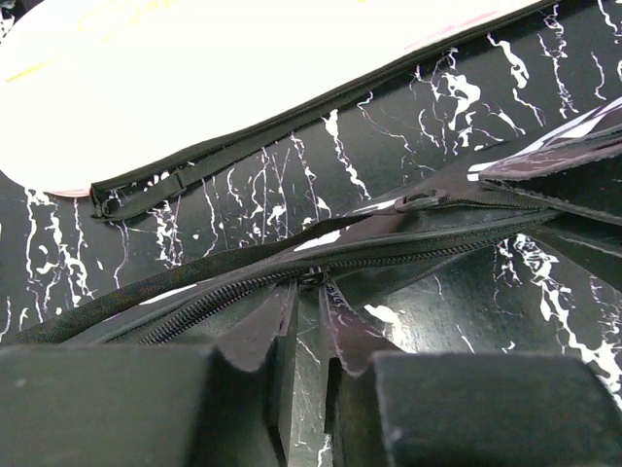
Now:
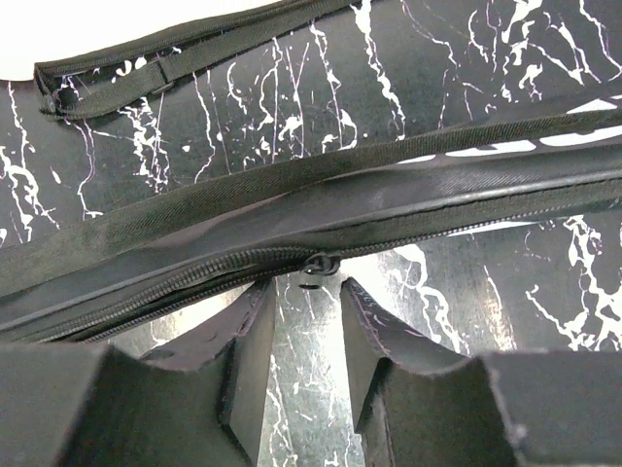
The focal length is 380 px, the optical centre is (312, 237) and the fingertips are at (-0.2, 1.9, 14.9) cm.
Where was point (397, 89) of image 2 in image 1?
[363, 176]
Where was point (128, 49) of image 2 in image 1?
[155, 166]
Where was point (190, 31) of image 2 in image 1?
[200, 149]
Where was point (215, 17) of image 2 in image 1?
[217, 137]
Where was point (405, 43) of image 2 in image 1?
[367, 139]
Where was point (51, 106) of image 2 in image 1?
[99, 212]
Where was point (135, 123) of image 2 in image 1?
[159, 220]
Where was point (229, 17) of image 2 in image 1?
[228, 136]
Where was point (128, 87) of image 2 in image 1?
[155, 193]
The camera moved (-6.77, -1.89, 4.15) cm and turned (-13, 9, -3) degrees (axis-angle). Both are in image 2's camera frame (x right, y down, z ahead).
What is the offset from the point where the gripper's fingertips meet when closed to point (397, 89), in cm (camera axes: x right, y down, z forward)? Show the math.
In image 1: (363, 176)
Lens distortion: small
Corrected for the turn = (363, 176) rotated by (13, -9, 3) degrees = (310, 85)
Disparity in x = 310 − 397 = -87 px
Pixels from centre = 310 − 312 = -2 px
Depth = (focal length × move right − pixels from centre × move ahead) / disparity = (380 × (-6.77) − (-2) × 4.15) / (-87) = (-2572.6 − (-8.3)) / (-87) = -2564.3 / (-87) = 29.5 cm
Right of the camera = (x − centre x) × depth / focal length = (397 − 312) × 29.5 / 380 = 6.6 cm
Down from the camera = (y − centre y) × depth / focal length = (89 − 237) × 29.5 / 380 = -11.5 cm
From the fingertips = (right, down, depth) − fingertips = (6.6, -11.5, 29.5) − (-0.2, 1.9, 14.9) = (6.8, -13.4, 14.6) cm
Between the fingers? no
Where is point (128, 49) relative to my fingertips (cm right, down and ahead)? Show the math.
In image 1: (155, 166)
Lens distortion: small
Corrected for the turn = (155, 166) rotated by (13, -9, 3) degrees = (70, 49)
Disparity in x = 70 − 128 = -58 px
Pixels from centre = 70 − 312 = -242 px
Depth = (focal length × move right − pixels from centre × move ahead) / disparity = (380 × (-6.77) − (-242) × 4.15) / (-58) = (-2572.6 − (-1004.3)) / (-58) = -1568.3 / (-58) = 27.0 cm
Right of the camera ≈ -13.3 cm
Down from the camera ≈ -13.5 cm
From the fingertips = (right, down, depth) − fingertips = (-13.3, -13.5, 27.0) − (-0.2, 1.9, 14.9) = (-13.1, -15.4, 12.1) cm
Between the fingers? no
